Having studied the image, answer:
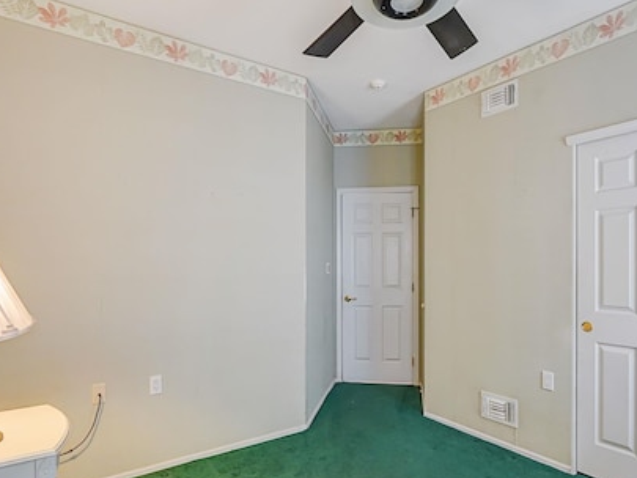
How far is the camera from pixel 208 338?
2.58 metres

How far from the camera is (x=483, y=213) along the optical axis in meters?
2.68

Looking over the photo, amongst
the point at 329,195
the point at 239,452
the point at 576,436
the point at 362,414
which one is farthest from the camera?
the point at 329,195

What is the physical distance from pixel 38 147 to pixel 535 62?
2.77m

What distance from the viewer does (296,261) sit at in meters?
2.96

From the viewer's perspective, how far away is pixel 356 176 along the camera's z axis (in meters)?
4.12

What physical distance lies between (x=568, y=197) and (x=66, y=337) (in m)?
2.82

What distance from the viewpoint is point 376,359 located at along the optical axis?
3.97m

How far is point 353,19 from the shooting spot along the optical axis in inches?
66.8

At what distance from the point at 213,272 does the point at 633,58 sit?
8.60 feet

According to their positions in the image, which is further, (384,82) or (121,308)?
(384,82)

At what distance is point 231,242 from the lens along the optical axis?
2706 mm

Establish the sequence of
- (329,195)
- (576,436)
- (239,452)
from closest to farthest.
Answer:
(576,436), (239,452), (329,195)

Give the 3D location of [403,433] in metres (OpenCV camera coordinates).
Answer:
(0.61, 1.37, 2.75)

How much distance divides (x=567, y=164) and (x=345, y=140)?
2297 millimetres

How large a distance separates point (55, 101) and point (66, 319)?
1112 millimetres

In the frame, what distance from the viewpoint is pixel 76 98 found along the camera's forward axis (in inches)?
89.9

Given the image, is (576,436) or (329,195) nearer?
(576,436)

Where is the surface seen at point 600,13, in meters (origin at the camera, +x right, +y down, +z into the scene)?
(1.50, -1.19, 2.07)

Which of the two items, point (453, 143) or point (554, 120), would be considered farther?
point (453, 143)

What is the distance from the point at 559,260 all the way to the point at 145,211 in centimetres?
241

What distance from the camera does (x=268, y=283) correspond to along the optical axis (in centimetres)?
283

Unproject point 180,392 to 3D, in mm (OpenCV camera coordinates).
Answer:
(-807, 919, 2467)
